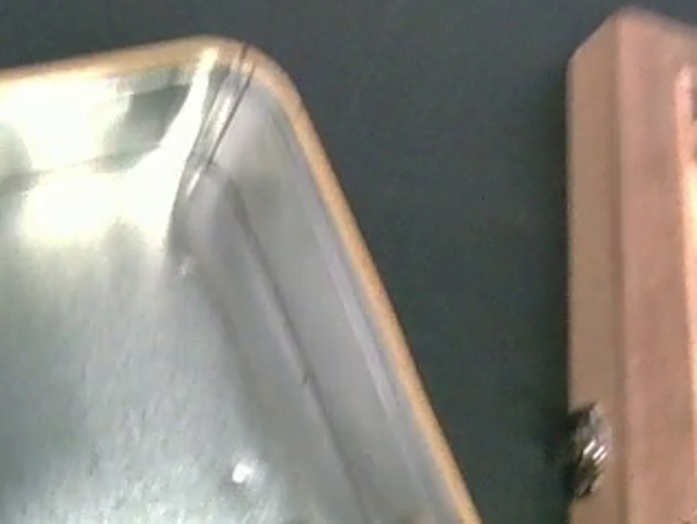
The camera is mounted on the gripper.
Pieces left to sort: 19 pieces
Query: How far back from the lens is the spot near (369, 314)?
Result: About 7.4 inches
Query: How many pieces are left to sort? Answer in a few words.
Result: 19 pieces
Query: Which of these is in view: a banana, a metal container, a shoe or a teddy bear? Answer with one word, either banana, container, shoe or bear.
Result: Container
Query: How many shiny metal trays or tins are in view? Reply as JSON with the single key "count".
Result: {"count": 1}
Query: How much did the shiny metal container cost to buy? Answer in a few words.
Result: Can't tell from the photo.
